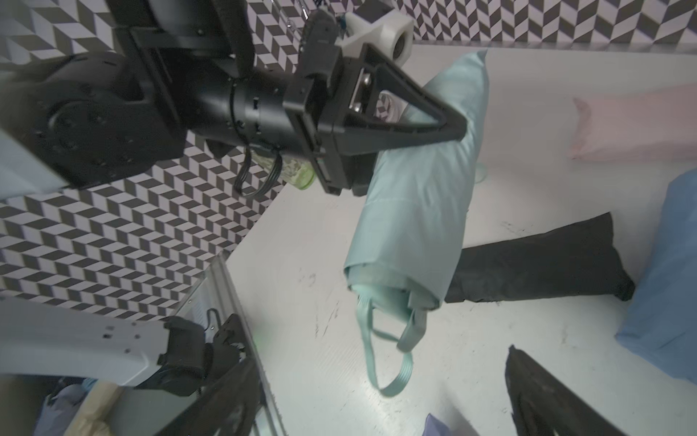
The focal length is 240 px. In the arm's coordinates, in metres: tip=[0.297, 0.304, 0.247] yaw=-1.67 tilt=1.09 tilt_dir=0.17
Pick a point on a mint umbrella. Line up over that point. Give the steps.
Mint umbrella: at (414, 212)
Spot straight below the gripper: (458, 382)
Gap right in the picture ≈ 0.024 m, ignoring height (the point only appears left of the landing spot because of the viewpoint)
Gap up in the picture ≈ 0.071 m
Picture right, in the arm's axes = (cos(yaw), sin(yaw)) = (cos(-1.67), sin(-1.67)) = (-0.099, -0.995)
Picture up, in the arm's axes = (-sin(yaw), cos(yaw)) = (0.995, -0.099)
Move = gap right * picture right + gap up * picture up = 0.024 * (-0.099, -0.995) + 0.071 * (0.995, -0.099) = (0.068, -0.031) m
Target = tip + move = (0.297, 0.304) + (0.068, -0.031) = (0.365, 0.273) m
Distance to move = sqrt(0.068^2 + (-0.031)^2) = 0.075 m
Already lined up (within 0.02 m)? 0.075 >= 0.02, so no
